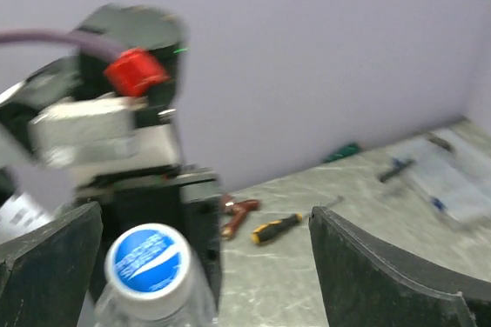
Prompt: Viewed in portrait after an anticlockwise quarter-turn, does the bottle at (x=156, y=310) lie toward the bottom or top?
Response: bottom

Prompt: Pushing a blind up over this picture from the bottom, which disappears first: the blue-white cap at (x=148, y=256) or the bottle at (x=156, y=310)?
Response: the bottle

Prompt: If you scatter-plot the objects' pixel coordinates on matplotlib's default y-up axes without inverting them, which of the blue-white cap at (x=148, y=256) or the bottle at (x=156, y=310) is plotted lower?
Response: the blue-white cap

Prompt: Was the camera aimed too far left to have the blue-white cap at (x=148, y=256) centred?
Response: no

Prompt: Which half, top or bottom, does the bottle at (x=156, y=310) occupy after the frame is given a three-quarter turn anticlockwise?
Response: top

